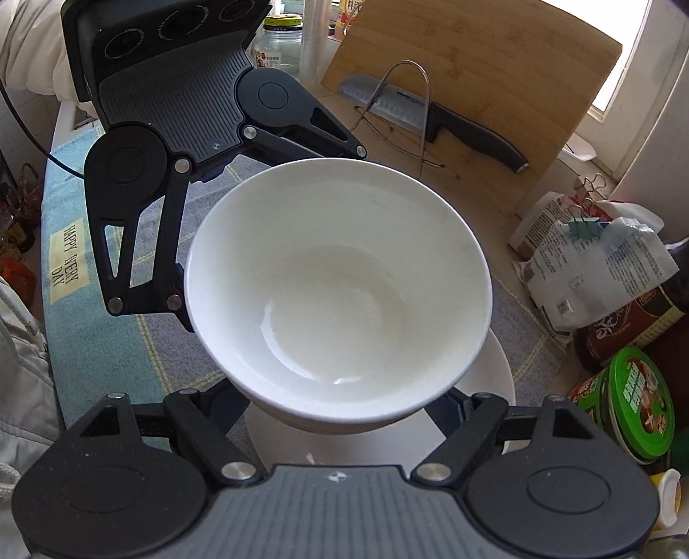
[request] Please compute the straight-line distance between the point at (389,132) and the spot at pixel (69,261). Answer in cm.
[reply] Around 48.3 cm
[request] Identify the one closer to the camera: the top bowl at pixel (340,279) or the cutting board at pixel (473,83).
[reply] The top bowl
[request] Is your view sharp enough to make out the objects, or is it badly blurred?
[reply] The view is reasonably sharp, and the objects are easy to make out.
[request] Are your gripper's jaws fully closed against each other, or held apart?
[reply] They are held apart, with a white bowl between them.
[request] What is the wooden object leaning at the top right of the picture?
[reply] A cutting board
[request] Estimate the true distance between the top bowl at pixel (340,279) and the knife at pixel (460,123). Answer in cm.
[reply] Around 26.8 cm
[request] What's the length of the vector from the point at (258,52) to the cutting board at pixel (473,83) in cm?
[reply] Around 43.7 cm
